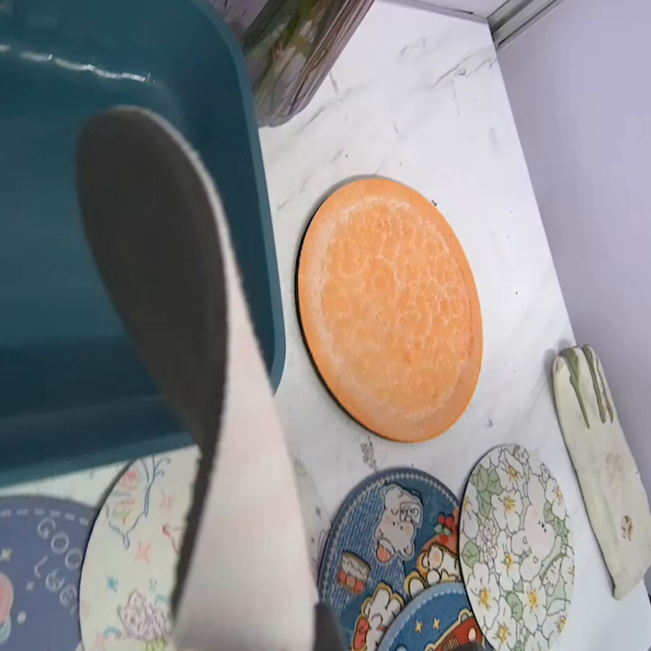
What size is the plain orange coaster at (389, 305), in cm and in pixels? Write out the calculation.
Actual size ≈ 21.3 cm
Opposite edges: (353, 181), (426, 439)
Apparent size = √((426 − 353)² + (439 − 181)²) = 268 px
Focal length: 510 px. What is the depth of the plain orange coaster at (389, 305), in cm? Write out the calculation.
Distance = focal length × actual size / apparent size = 510 × 21.3 / 268 = 40.5 cm
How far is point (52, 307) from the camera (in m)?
0.28
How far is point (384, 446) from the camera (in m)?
0.41
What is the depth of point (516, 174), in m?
0.58
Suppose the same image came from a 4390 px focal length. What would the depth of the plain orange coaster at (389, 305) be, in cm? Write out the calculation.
Distance = focal length × actual size / apparent size = 4390 × 21.3 / 268 = 348.9 cm
